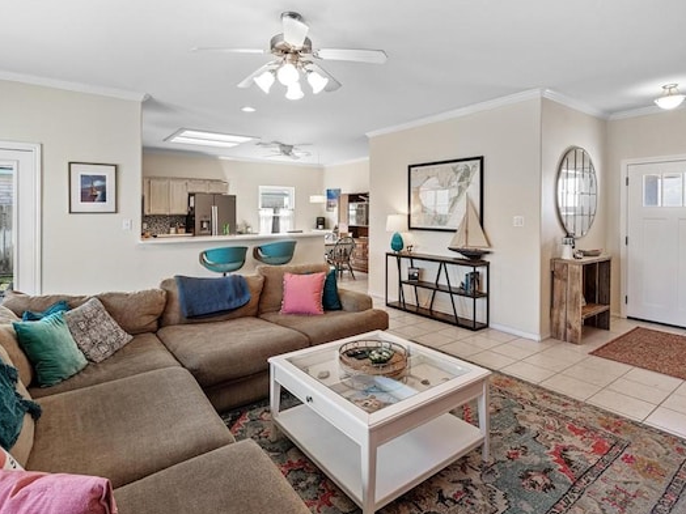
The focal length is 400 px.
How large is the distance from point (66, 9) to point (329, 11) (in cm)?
166

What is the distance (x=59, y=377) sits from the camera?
2144 millimetres

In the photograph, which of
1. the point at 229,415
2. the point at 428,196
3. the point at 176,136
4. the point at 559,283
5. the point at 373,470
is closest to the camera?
the point at 373,470

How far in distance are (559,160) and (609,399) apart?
2564 millimetres

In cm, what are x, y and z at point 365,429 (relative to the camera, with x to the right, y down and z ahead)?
(9, 70, 165)

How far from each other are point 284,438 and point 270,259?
10.3ft

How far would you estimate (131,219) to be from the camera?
4231 mm

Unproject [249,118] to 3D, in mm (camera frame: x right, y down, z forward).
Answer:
(-1256, -1854, 5341)

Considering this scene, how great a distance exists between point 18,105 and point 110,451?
3636 millimetres

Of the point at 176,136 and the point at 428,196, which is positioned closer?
the point at 428,196

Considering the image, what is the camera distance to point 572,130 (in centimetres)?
458

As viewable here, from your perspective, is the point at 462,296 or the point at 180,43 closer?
the point at 180,43

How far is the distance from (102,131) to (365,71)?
8.84 ft

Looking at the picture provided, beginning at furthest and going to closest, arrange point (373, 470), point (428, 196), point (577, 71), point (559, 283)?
point (428, 196)
point (559, 283)
point (577, 71)
point (373, 470)

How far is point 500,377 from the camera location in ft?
10.9

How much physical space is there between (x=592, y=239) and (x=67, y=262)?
5.92 metres

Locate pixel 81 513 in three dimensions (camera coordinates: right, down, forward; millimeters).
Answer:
(-552, 542, 839)

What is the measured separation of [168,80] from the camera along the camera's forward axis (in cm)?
378

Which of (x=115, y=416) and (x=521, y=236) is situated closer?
(x=115, y=416)

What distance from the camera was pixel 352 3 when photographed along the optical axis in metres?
2.43

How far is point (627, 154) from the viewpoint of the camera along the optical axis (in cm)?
501

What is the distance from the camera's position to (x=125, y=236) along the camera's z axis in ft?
13.8

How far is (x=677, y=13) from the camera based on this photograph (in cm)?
261
